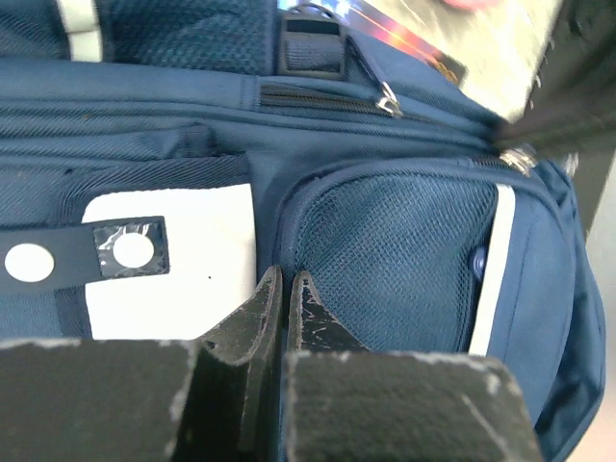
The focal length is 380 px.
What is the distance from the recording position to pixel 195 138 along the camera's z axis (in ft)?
0.494

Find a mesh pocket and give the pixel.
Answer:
(394, 260)

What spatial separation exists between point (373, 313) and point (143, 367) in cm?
13.6

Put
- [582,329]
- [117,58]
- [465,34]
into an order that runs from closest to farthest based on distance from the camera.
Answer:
[117,58] < [582,329] < [465,34]

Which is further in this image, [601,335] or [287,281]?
[601,335]

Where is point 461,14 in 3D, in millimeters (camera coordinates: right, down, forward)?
(131, -184, 314)

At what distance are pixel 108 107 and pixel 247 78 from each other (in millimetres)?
56

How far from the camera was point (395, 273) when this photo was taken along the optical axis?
0.517ft

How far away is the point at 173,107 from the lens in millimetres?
149

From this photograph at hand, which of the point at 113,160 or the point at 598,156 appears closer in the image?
the point at 113,160

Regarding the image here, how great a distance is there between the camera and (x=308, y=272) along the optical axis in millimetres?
136

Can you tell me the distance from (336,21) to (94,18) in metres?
0.102

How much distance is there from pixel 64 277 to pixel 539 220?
21.0cm

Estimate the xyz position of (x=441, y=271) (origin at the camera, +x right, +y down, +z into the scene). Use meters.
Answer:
(0.059, 0.017, 0.165)

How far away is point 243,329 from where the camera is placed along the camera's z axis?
0.281ft

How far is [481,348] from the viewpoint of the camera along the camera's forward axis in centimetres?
17.9

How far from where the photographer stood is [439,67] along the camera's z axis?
27.6cm

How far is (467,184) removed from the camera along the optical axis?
161 millimetres
